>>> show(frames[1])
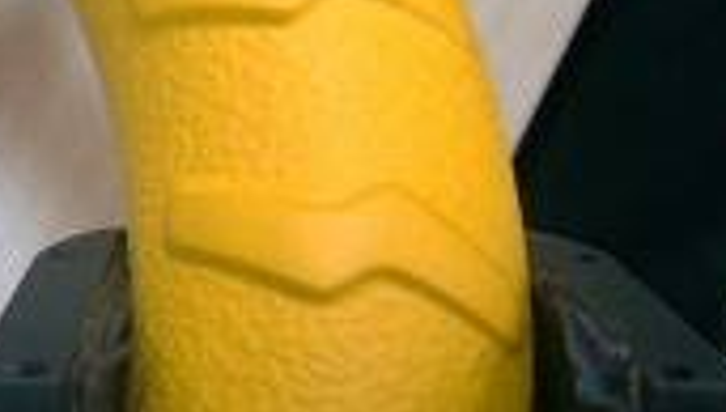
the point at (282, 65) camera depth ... 8.7 cm
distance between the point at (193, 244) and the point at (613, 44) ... 19.5 cm
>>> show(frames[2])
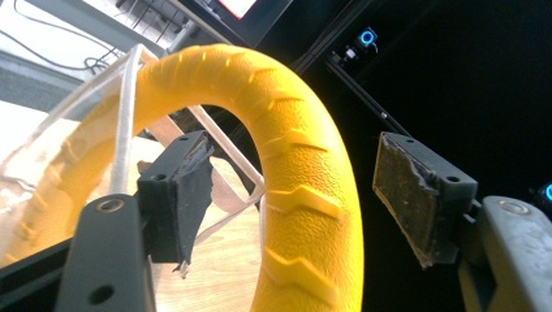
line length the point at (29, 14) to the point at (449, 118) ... 228.9 cm
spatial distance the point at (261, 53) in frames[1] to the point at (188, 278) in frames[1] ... 2.2 cm
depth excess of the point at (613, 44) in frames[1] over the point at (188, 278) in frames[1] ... 17.3 cm
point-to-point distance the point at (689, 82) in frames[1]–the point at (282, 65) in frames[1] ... 19.6 cm
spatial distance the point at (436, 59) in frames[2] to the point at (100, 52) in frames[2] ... 196.5 cm
